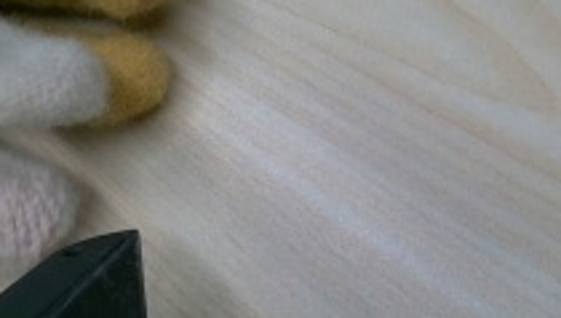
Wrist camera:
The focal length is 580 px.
Query: Taking depth into account, what's the distance between the point at (121, 33) and the point at (247, 209)?
Result: It comes to 5 centimetres.
Query: How far back from the lens is the point at (196, 196)?
Result: Depth: 12 centimetres.
Query: Need the camera-distance difference: the point at (225, 62) minus the point at (68, 100).
Result: Roughly 3 centimetres farther from the camera.
Query: please estimate depth for the point at (527, 142)
Result: I'd say 11 centimetres.
Query: How far is the point at (121, 33) from me, looking through this camera?
Result: I'd estimate 13 centimetres.
Query: Can you estimate how far the point at (68, 100) is from the point at (535, 20)?
Result: It comes to 10 centimetres.
Query: Quick one: depth of the point at (535, 20)?
Result: I'd say 13 centimetres.
